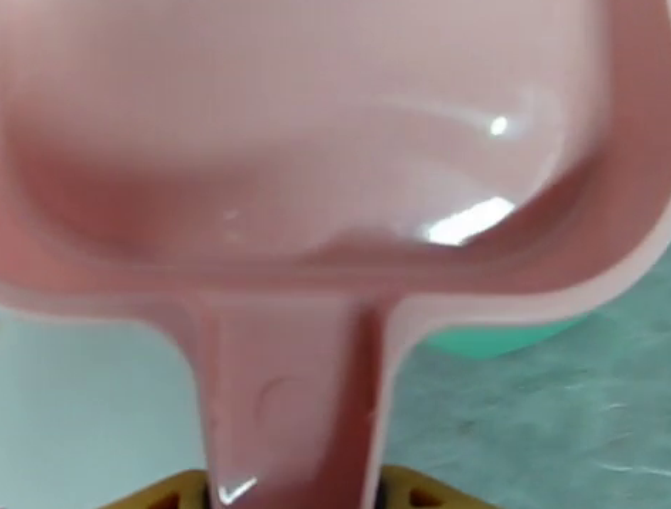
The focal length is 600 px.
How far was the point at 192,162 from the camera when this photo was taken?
106 mm

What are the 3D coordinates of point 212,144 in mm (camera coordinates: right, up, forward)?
(-22, 20, 106)

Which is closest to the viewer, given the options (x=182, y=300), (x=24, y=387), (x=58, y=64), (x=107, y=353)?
(x=182, y=300)

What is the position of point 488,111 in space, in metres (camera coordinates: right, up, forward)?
(0.030, 0.027, 0.111)

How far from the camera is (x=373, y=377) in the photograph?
0.07 metres

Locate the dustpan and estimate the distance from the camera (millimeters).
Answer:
(286, 37), 107 millimeters

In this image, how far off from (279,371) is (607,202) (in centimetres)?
6.6

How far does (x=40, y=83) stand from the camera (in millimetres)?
102

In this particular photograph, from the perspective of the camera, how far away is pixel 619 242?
0.09 m

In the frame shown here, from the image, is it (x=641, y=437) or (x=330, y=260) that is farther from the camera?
(x=641, y=437)

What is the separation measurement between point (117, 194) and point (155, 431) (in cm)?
46.2

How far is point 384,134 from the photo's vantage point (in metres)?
0.11

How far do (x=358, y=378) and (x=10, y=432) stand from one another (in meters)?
0.41

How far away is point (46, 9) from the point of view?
101 millimetres

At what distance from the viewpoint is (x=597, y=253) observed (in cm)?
8.7

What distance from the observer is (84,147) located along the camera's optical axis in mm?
104

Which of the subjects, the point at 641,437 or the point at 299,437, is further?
the point at 641,437

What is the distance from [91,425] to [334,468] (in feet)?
1.46
